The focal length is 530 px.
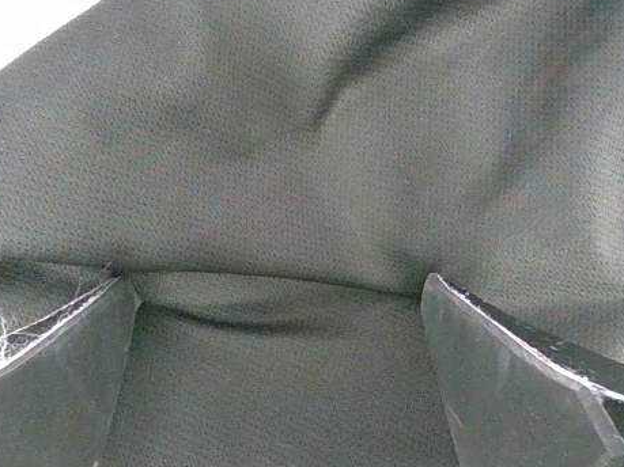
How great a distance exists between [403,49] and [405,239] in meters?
0.051

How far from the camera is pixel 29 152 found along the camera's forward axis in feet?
0.401

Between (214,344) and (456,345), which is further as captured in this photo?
(214,344)

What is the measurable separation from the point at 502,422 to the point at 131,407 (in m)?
0.093

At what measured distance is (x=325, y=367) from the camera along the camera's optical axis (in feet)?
0.497

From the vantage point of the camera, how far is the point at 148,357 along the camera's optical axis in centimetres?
14.6

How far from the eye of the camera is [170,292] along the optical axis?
0.144 m

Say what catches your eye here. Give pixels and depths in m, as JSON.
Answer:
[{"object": "black cloth", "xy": [326, 95], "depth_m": 0.138}]

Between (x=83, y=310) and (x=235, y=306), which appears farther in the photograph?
(x=235, y=306)

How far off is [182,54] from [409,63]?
0.059 m

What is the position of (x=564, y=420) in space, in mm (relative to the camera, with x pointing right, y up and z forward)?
(36, -27, 79)

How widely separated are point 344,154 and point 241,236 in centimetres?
3.5

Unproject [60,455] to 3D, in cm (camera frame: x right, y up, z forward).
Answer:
(-4.9, -4.3, 10.1)

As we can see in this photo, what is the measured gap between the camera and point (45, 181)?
4.84 inches

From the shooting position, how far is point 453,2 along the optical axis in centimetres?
13.8

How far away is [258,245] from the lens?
13.9 cm

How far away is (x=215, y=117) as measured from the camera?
13.5cm

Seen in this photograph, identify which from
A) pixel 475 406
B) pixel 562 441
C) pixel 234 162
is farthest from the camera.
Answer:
pixel 234 162
